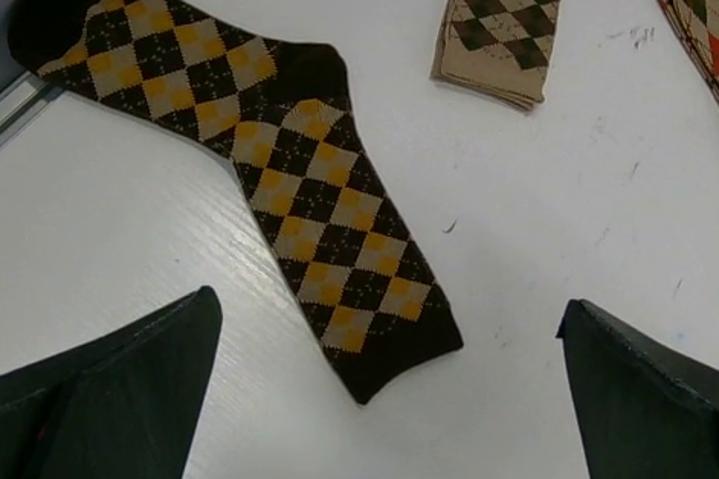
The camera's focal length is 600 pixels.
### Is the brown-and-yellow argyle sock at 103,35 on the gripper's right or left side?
left

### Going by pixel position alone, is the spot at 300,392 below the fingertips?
yes

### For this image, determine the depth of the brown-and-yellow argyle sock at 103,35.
33.7 cm

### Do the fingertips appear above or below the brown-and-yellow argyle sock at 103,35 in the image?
below

